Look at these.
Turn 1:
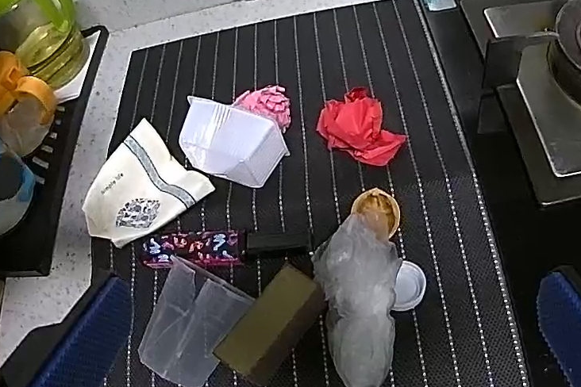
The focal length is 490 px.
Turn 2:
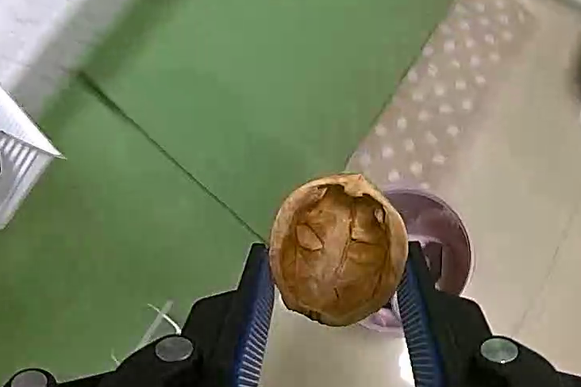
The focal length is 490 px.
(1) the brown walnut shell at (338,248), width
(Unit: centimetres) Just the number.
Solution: 3.2
